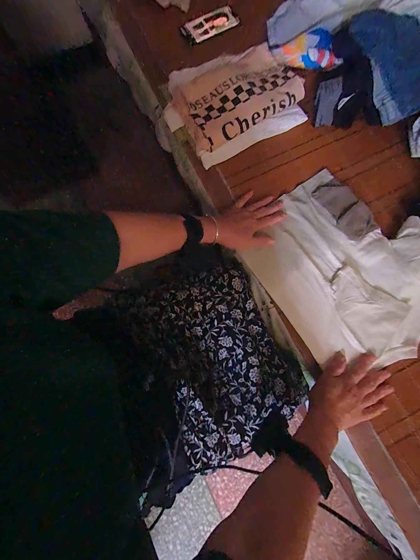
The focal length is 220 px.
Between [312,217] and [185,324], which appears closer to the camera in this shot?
[185,324]

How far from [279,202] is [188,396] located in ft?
1.478

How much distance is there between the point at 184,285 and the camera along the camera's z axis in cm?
44.6

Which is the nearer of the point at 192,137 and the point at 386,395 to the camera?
the point at 386,395

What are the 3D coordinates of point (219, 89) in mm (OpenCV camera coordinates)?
(22, -427, 501)

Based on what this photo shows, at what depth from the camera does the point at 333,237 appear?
48.8 cm

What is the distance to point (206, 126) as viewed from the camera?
1.602 feet

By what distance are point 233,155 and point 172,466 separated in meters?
0.636

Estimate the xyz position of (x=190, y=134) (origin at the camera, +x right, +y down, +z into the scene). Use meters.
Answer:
(-0.045, -0.332, 0.511)

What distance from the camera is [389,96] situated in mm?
507

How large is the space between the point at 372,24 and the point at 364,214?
1.378 ft

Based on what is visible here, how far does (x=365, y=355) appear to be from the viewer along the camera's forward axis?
439 mm

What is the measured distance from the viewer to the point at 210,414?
0.396 meters

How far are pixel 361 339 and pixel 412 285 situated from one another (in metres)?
0.153

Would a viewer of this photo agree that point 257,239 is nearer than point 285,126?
Yes

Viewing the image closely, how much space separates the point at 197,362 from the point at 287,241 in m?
0.315

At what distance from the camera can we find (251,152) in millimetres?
533

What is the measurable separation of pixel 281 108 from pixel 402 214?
368 millimetres

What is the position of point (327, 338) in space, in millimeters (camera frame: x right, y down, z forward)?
(231, 116, 441)

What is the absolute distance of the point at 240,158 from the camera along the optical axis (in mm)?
532

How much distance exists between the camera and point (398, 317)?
0.448 metres
